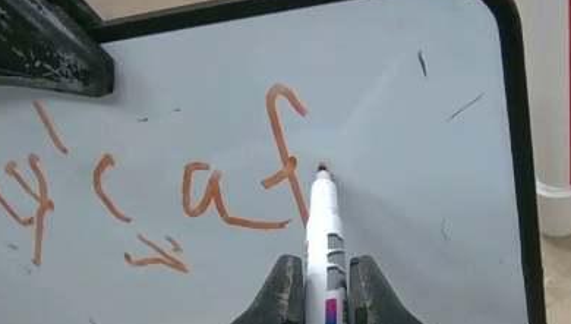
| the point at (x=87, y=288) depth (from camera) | 27.0 cm. |
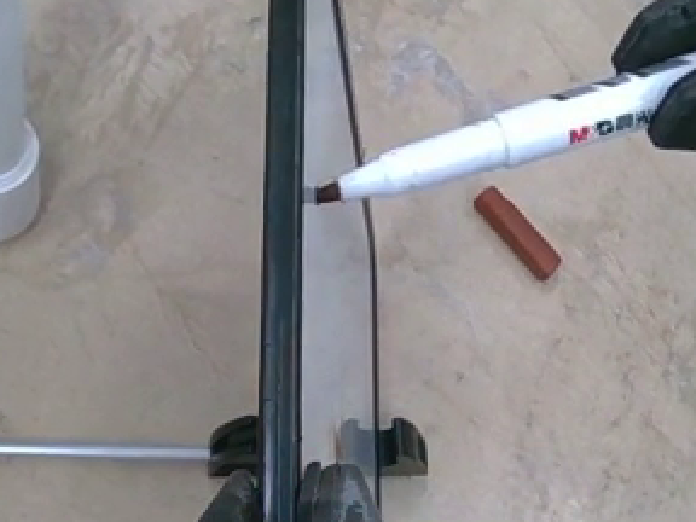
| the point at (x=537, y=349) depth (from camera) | 39.4 cm. |
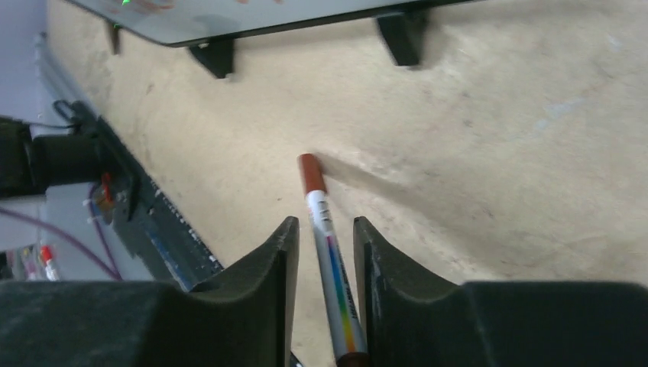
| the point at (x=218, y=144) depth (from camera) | 28.0 cm. |
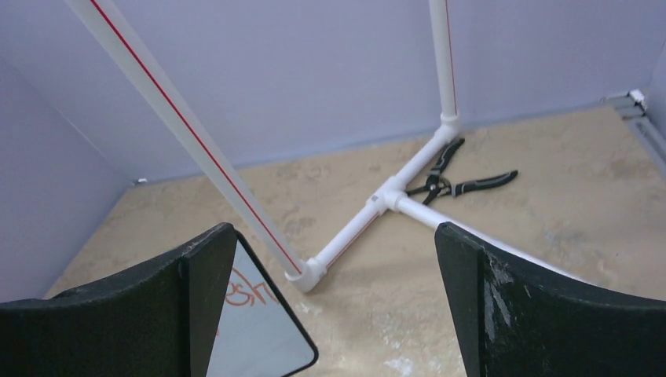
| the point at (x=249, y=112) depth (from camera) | 73.2 cm. |
